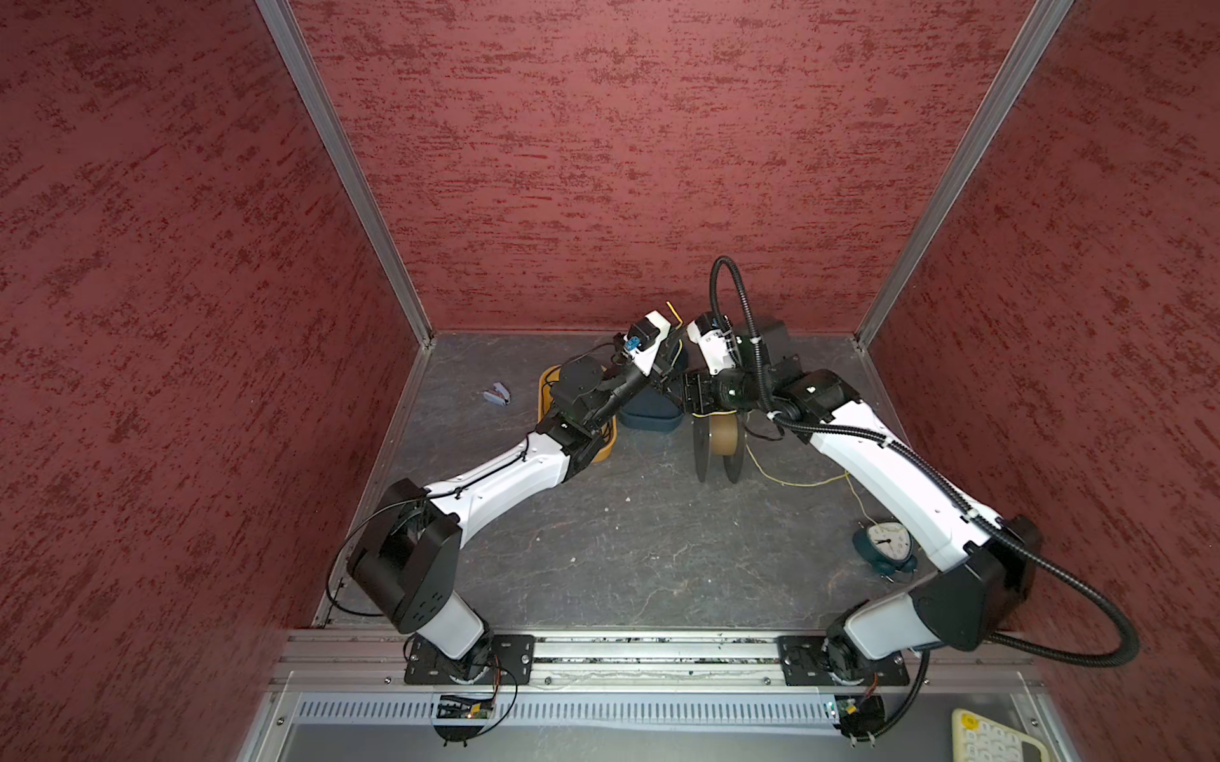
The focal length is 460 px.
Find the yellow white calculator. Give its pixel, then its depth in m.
(975, 738), 0.677 m
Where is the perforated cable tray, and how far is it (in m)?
(417, 713), 0.722 m
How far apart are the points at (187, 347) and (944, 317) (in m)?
1.296
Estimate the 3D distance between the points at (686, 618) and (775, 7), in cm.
100.6
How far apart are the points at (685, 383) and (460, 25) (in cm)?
67.2
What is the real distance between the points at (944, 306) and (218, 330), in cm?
129.0
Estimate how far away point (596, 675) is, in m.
0.751
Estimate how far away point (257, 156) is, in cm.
70.4
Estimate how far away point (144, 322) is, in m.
0.540
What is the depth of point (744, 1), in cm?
70.4
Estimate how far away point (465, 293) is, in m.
1.183
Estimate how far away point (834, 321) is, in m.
1.248
